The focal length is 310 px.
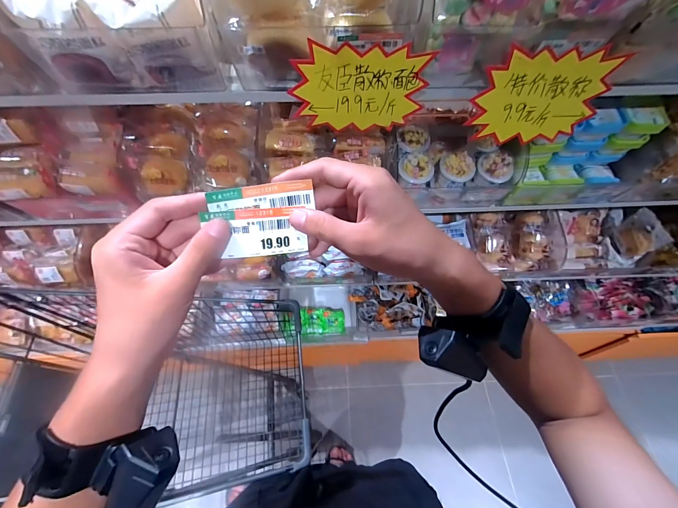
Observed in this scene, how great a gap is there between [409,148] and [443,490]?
1394 millimetres

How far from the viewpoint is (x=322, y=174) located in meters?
0.237

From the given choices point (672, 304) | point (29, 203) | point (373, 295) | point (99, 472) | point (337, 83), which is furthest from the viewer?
point (672, 304)

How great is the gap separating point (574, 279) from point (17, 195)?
4.967ft

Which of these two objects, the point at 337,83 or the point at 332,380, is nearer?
the point at 337,83

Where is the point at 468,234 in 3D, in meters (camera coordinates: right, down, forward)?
(0.342, -0.051, 0.829)

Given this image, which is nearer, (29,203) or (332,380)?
(29,203)

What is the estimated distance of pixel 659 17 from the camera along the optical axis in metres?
0.377

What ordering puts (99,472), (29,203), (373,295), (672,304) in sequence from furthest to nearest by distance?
1. (672,304)
2. (373,295)
3. (29,203)
4. (99,472)

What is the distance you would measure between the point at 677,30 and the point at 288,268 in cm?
75.7

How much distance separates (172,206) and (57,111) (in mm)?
535

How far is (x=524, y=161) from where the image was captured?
595mm

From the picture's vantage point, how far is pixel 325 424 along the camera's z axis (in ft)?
4.333

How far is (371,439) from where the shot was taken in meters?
1.324

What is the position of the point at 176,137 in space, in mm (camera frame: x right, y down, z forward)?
(-301, -216, 582)

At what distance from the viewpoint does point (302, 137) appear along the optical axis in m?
0.590

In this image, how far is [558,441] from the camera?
278mm

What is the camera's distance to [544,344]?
0.873 ft

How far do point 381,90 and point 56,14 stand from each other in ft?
1.315

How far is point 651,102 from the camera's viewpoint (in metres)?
0.563

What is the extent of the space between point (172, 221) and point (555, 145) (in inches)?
26.59

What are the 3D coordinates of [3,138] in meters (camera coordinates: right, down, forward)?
(-0.587, -0.203, 0.551)

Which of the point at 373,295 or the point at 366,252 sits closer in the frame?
the point at 366,252
